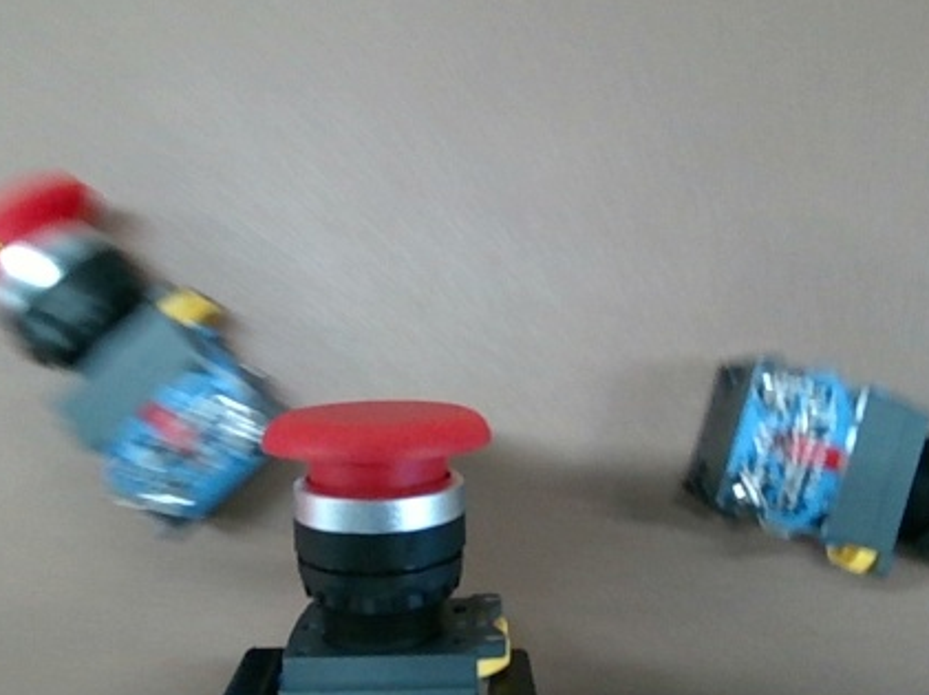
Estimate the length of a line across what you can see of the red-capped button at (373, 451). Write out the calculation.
Real span ~ 3.3 cm
Endpoints: (265, 451), (471, 451)
Apparent span = 471 - 265 = 206 px
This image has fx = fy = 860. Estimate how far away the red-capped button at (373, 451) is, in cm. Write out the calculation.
Distance = focal length * real span / apparent span = 860 * 3.3 / 206 = 13.8 cm
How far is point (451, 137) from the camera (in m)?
0.20
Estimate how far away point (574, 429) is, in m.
0.20
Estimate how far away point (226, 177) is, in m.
0.21
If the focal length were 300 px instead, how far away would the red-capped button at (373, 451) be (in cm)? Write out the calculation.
Distance = focal length * real span / apparent span = 300 * 3.3 / 206 = 4.8 cm
